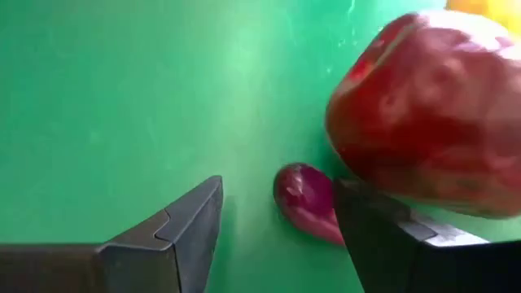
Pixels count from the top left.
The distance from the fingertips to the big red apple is 5.8 centimetres.
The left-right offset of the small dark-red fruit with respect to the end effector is 1.0 centimetres to the right.
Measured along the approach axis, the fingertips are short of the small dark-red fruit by 0.8 centimetres.
